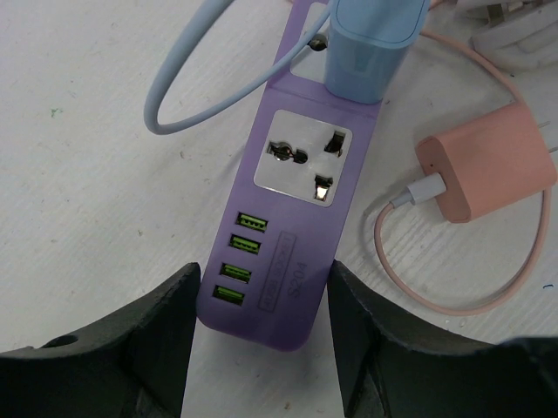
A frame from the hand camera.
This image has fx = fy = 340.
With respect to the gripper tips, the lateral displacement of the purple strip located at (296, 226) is 0.5 inches to the right.
